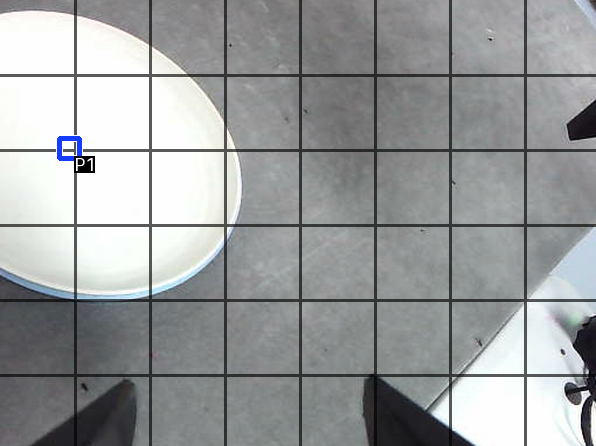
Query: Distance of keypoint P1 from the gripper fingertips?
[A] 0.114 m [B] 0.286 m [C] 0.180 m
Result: B
